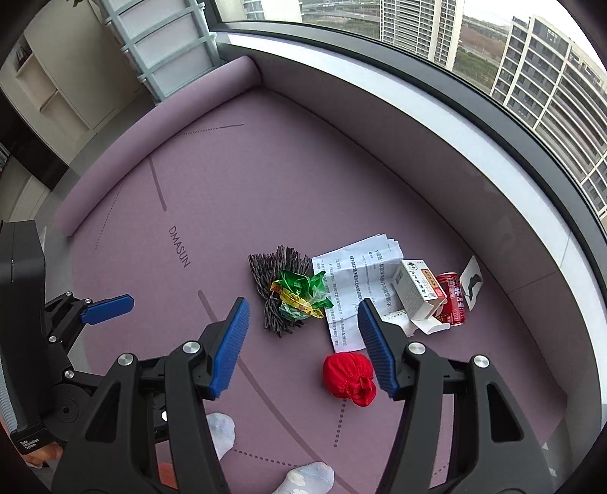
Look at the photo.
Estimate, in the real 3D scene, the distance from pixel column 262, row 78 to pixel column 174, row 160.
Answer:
40.8 centimeters
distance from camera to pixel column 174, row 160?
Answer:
60.2 centimeters
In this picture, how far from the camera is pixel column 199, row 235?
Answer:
48.5 centimeters
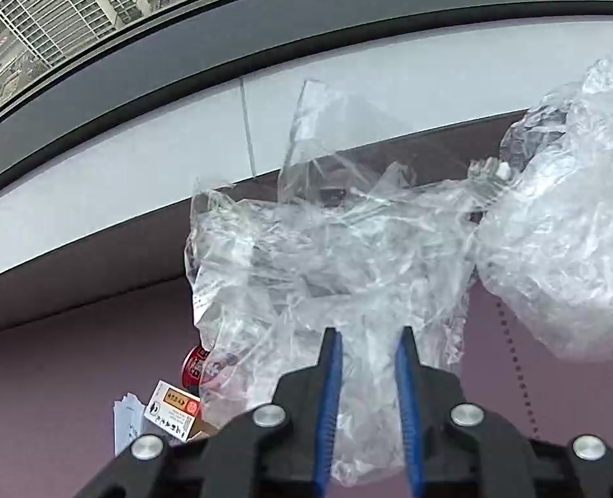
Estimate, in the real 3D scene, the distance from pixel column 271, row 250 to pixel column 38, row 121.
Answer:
35.4 centimeters
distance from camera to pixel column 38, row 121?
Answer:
34.1 centimeters
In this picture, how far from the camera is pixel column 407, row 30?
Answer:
29.9 centimeters
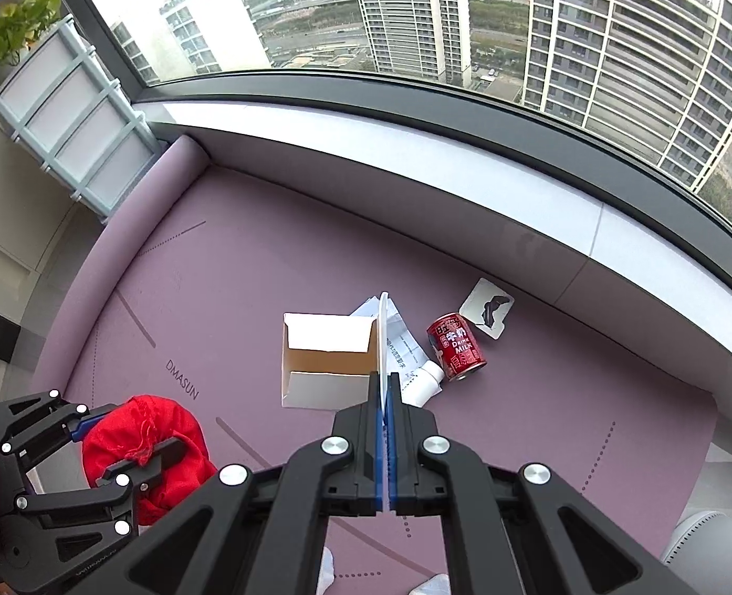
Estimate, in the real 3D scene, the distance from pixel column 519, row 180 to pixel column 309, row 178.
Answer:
39.7 centimeters
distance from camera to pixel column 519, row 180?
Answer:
40.4 centimeters
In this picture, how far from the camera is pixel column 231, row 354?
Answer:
57.6 centimeters
